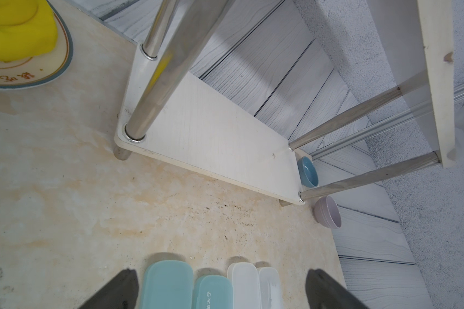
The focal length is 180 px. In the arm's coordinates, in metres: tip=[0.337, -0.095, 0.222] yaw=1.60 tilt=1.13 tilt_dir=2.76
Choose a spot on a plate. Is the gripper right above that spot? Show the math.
Plate: at (29, 72)
Spot straight below the gripper: (110, 277)
Gap right in the image ≈ -0.158 m
Gap up in the image ≈ 0.219 m
Image right, in the arm's axes = (cos(yaw), sin(yaw)) = (cos(1.60), sin(1.60)) = (-0.029, 1.000)
Image up, in the arm's axes = (-sin(yaw), cos(yaw)) = (-1.000, -0.029)
Move = gap right · image right + gap up · image up = -0.158 · (-0.029, 1.000) + 0.219 · (-1.000, -0.029) = (-0.214, -0.164) m
Goal = tip + move = (0.337, -0.095) + (-0.214, -0.164) = (0.123, -0.259) m
Distance to move = √((-0.214)² + (-0.164)²) = 0.270 m
Lined up (within 0.02 m)? 0.270 ≥ 0.02, so no
